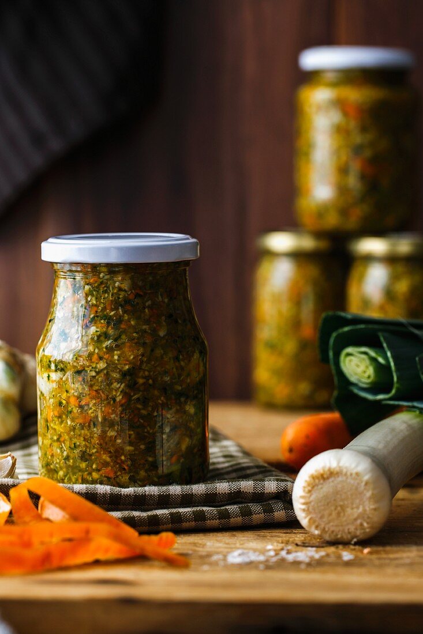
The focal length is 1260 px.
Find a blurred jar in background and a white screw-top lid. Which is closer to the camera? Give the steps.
Blurred jar in background: at (355, 140), depth ≈ 76.3 cm
White screw-top lid: at (120, 248), depth ≈ 57.1 cm
Compare the depths: 57.1 < 76.3
Answer: white screw-top lid
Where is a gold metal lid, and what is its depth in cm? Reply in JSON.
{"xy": [294, 242], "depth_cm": 80.4}
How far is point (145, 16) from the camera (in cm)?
83.5
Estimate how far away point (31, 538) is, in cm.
54.2
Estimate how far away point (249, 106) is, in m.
0.878
